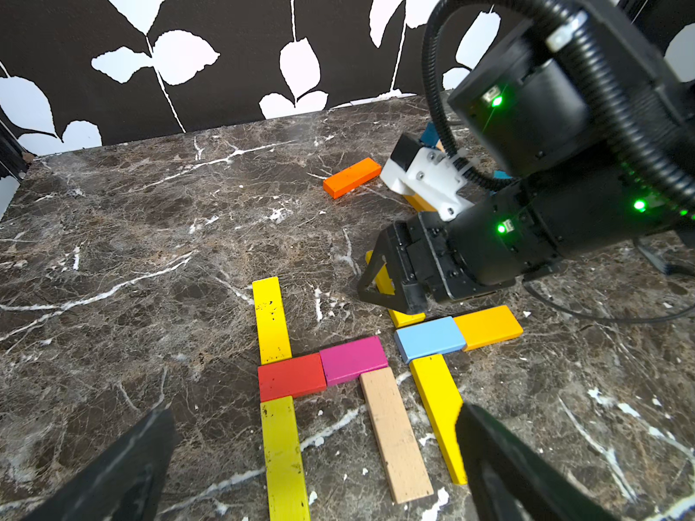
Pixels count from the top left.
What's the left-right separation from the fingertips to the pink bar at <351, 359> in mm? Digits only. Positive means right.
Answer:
38
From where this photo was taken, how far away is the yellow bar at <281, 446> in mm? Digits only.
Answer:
237
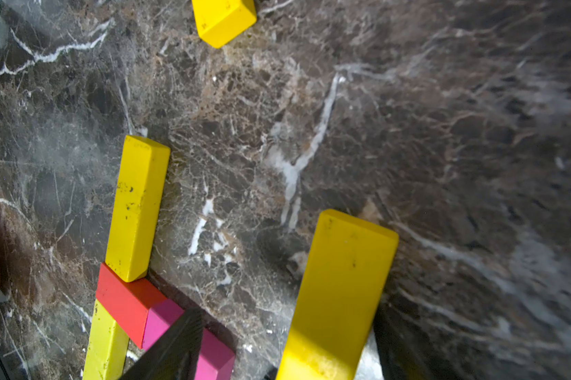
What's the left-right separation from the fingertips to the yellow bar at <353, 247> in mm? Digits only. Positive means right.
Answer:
25
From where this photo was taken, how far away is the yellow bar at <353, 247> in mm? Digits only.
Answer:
87
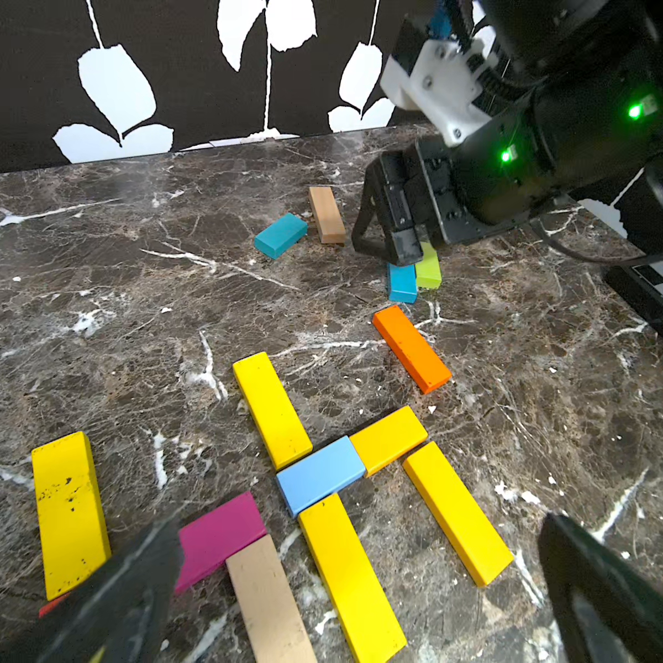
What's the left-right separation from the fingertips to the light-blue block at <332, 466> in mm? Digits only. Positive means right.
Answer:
-16
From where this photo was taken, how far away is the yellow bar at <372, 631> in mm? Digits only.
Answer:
221
